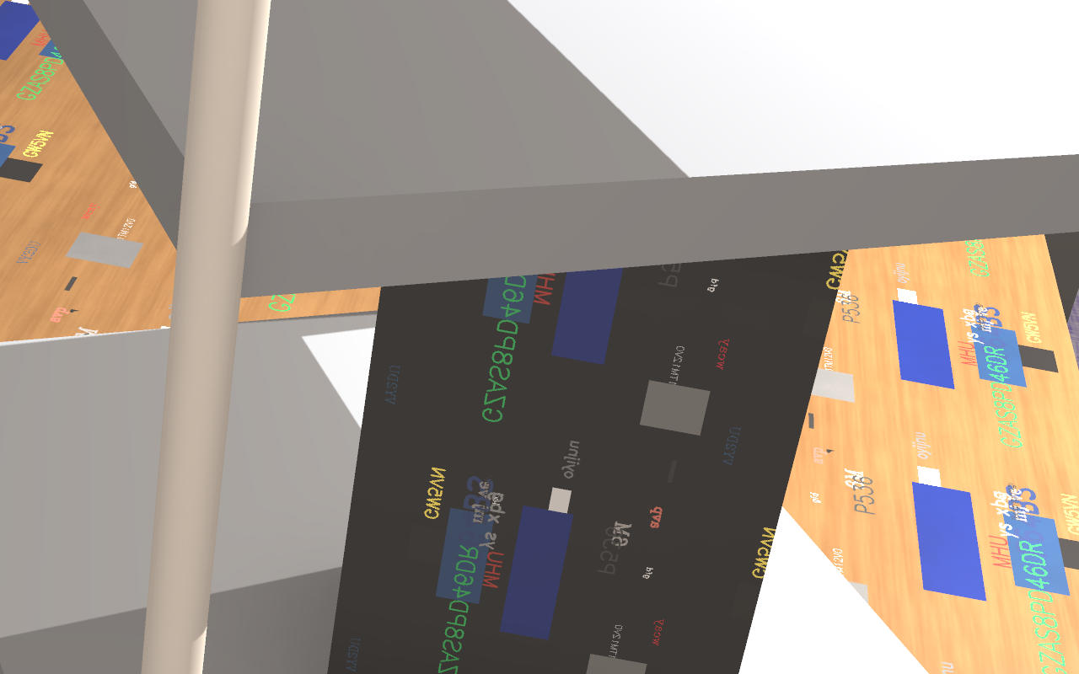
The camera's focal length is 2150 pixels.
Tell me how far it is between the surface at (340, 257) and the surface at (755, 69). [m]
0.11 m.

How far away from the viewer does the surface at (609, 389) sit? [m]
0.46 m.

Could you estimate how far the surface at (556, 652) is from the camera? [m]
0.50 m.

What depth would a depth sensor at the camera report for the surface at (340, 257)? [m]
0.34 m.

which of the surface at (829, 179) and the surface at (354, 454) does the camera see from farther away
The surface at (354, 454).

